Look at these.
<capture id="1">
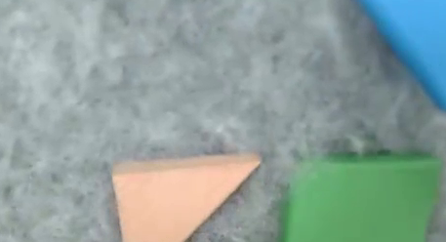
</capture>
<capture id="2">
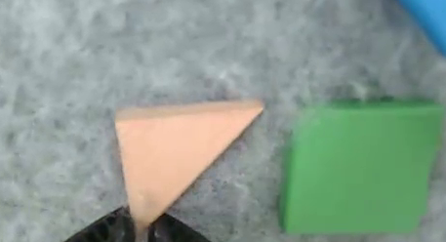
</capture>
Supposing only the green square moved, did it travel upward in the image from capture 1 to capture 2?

yes

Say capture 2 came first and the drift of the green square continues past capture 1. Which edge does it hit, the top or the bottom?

the bottom

